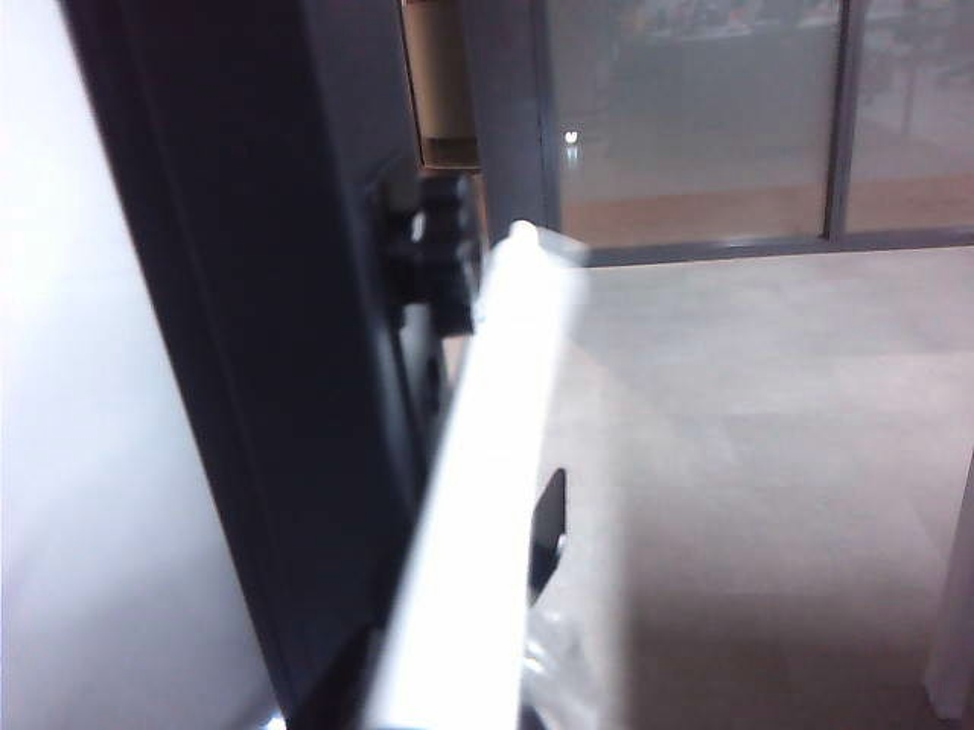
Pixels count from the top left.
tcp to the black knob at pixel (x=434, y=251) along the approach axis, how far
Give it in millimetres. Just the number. 23
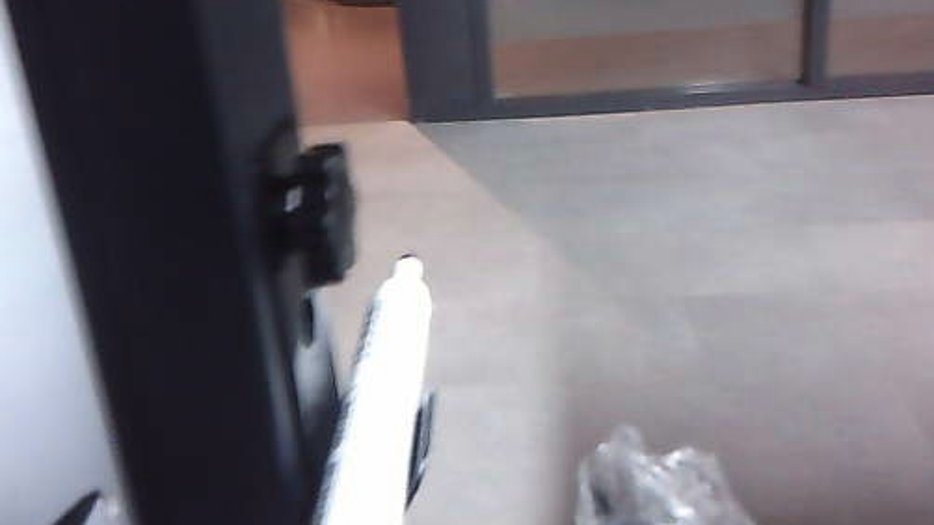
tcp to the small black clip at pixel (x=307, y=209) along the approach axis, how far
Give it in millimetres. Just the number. 46
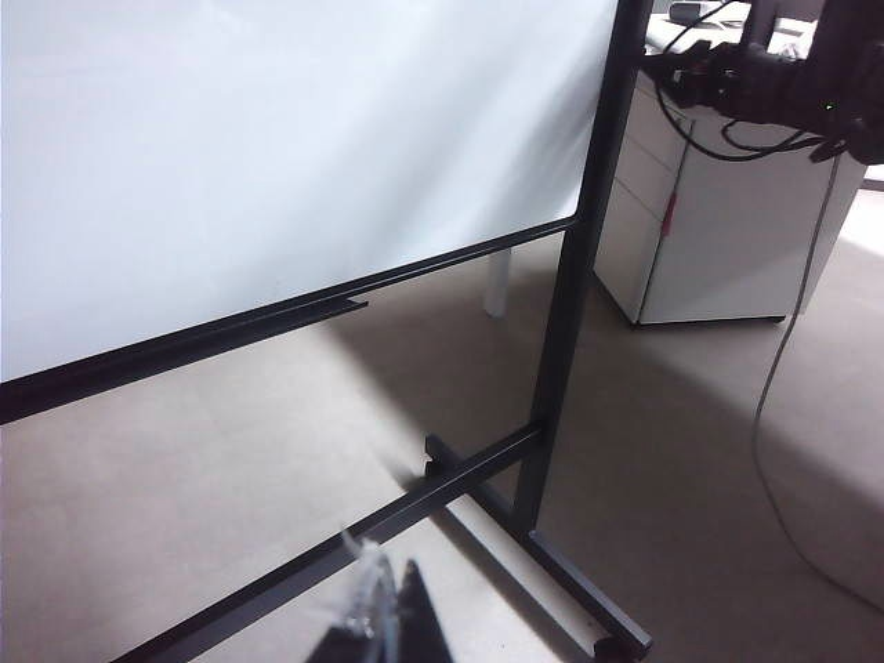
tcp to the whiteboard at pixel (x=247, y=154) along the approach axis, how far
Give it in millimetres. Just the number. 390
